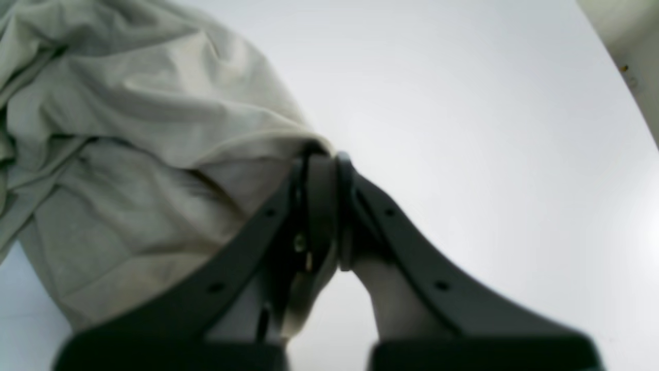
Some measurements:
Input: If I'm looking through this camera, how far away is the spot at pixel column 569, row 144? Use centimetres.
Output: 30.9 centimetres.
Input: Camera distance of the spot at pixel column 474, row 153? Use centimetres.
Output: 29.3 centimetres.
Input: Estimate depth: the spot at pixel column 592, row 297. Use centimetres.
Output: 26.2 centimetres.
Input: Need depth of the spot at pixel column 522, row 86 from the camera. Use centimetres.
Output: 32.5 centimetres.
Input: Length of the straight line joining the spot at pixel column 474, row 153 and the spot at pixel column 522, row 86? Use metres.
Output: 0.113 metres.
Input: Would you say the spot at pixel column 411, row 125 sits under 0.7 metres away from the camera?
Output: Yes.
